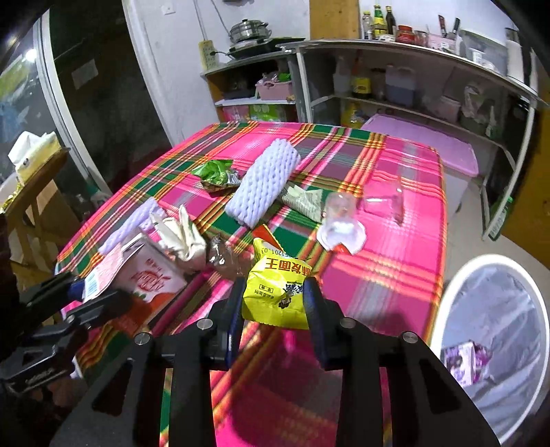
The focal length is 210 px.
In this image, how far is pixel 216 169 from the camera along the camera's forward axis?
28.4 cm

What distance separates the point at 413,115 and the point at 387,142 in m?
0.829

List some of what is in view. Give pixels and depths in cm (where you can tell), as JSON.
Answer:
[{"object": "purple pack", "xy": [462, 360]}, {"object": "snack packet", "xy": [276, 292], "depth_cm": 11.0}, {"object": "white bin", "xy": [495, 347]}, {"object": "table", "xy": [395, 275], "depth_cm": 15.5}]

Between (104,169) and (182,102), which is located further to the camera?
(104,169)

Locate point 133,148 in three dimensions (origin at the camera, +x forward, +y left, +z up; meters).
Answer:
(2.402, 2.039, 1.205)

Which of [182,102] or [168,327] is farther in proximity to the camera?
[182,102]

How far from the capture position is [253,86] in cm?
109.7

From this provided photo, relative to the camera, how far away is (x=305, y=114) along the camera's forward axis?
92.4 cm

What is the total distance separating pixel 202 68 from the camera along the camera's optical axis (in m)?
1.035

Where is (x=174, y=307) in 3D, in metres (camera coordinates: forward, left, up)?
(0.176, 0.094, -0.072)

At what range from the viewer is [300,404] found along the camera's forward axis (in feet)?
0.344

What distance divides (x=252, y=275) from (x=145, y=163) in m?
2.584

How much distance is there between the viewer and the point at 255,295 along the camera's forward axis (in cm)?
10.8

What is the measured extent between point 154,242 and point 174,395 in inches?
4.30

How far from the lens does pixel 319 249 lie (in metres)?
0.191

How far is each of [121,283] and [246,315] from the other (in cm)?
8.6

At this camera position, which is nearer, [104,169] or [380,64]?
[380,64]

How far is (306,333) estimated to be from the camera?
141mm
